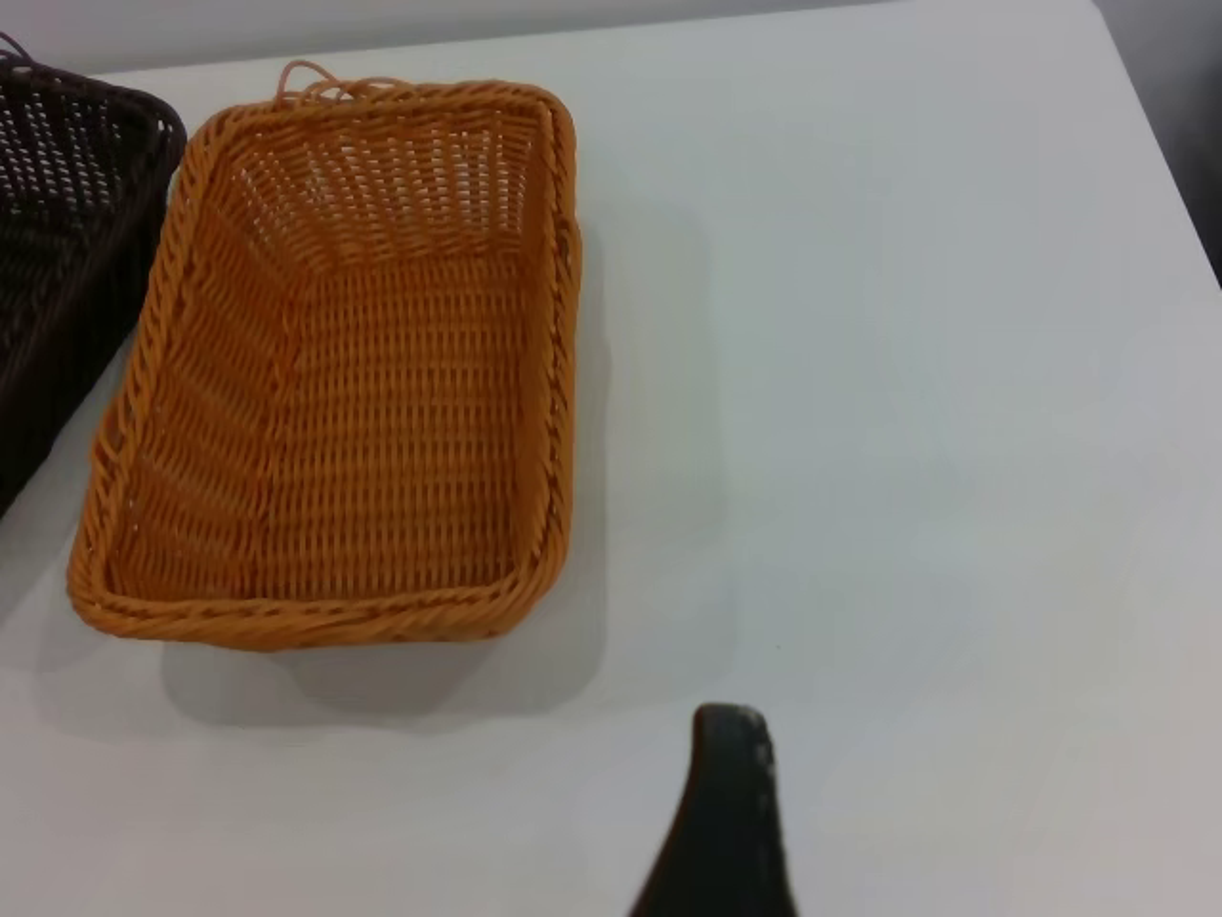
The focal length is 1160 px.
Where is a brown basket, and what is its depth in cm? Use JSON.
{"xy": [344, 383], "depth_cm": 60.2}
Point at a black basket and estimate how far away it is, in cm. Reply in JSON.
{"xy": [67, 211], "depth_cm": 68.0}
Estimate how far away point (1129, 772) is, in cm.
46.4
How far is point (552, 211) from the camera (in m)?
0.55
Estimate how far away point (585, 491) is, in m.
0.56
